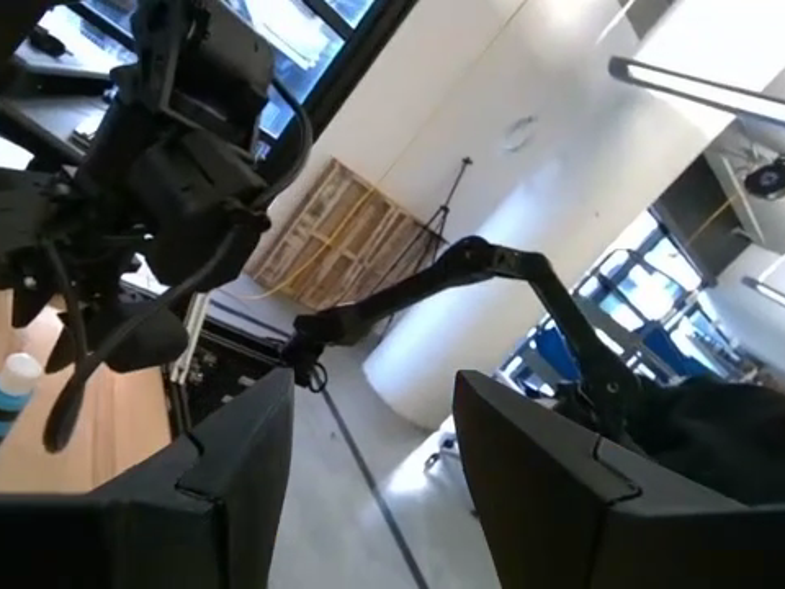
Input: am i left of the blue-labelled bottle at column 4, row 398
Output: no
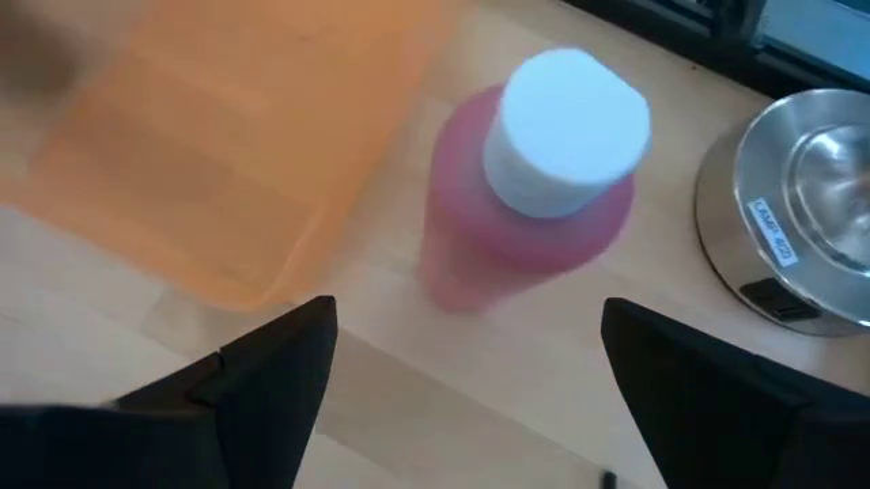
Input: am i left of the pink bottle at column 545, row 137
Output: yes
